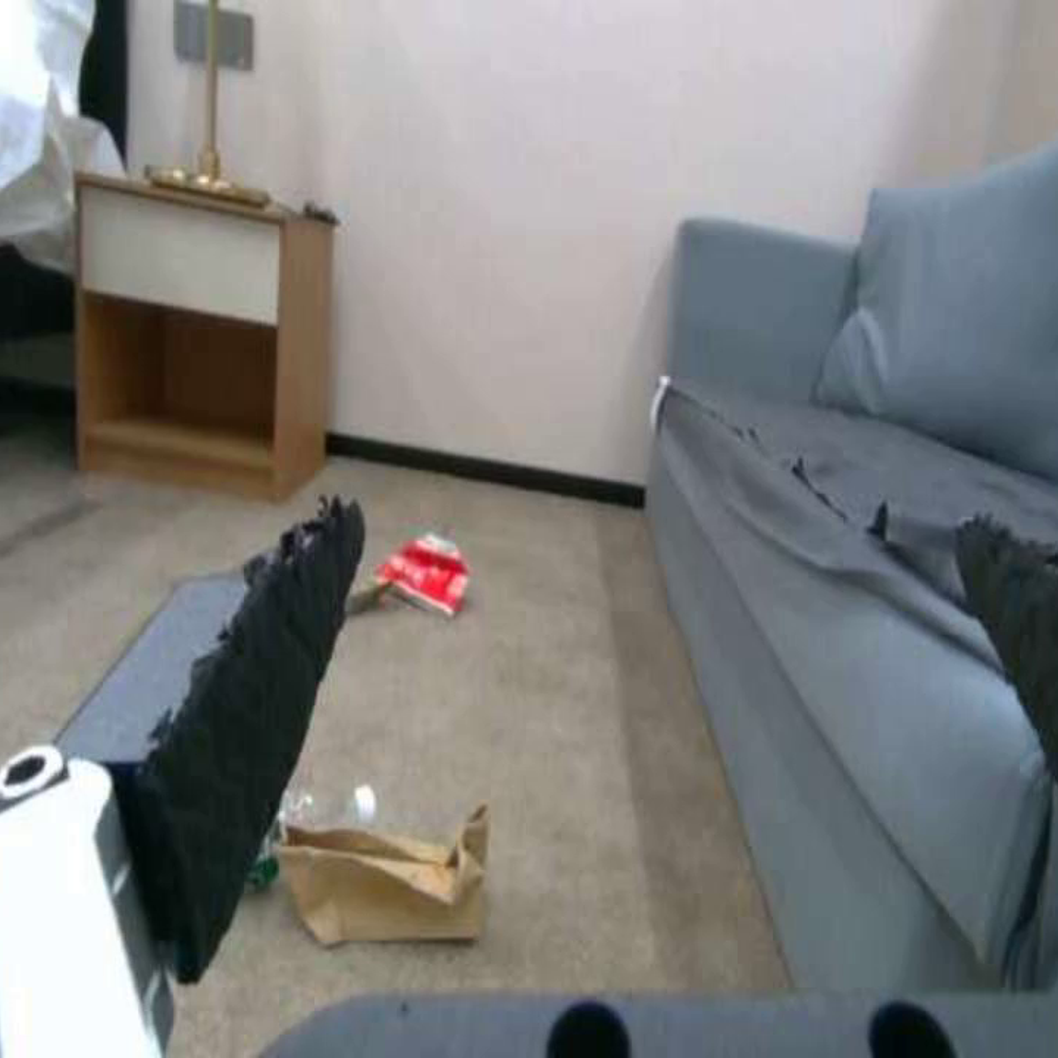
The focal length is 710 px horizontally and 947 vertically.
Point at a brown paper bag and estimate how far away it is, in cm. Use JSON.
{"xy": [384, 883], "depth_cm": 60.3}
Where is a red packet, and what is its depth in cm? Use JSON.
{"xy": [425, 575], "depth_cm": 120.5}
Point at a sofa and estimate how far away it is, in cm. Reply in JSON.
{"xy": [847, 631], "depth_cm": 53.7}
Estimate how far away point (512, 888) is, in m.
0.694
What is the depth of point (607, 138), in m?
1.736
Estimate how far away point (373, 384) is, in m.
1.813
